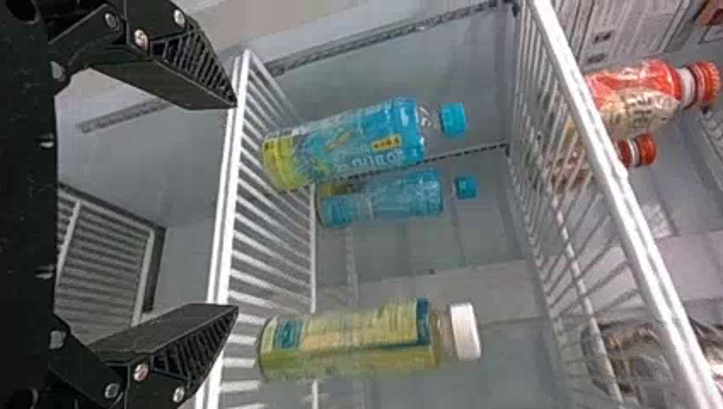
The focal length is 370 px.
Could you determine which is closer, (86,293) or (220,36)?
(220,36)

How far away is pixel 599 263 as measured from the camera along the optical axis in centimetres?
52.2

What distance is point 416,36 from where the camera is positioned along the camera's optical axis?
1.336ft

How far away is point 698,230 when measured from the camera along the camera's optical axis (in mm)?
517

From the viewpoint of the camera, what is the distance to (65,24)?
0.098 metres

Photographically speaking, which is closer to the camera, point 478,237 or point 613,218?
point 613,218

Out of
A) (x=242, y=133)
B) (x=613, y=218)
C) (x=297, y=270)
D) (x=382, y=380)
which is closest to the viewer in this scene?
(x=613, y=218)

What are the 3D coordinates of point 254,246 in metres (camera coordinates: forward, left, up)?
(0.343, 0.104, -0.040)

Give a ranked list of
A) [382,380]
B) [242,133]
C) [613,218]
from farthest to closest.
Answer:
[382,380] → [242,133] → [613,218]

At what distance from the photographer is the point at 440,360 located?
0.940 ft

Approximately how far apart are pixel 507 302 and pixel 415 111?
336mm

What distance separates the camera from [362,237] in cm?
65.6

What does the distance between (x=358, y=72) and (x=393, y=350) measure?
318mm

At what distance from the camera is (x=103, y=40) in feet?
0.344

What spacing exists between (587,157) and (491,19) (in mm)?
226

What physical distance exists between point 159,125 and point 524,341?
0.599 meters

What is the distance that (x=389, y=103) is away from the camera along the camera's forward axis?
35.7cm

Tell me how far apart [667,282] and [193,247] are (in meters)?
0.791

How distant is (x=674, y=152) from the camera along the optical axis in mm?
565

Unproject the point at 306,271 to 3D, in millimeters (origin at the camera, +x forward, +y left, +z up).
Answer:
(447, 74, -83)

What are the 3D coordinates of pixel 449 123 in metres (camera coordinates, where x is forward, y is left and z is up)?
(0.359, -0.079, 0.077)

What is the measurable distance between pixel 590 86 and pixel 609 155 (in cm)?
12.2
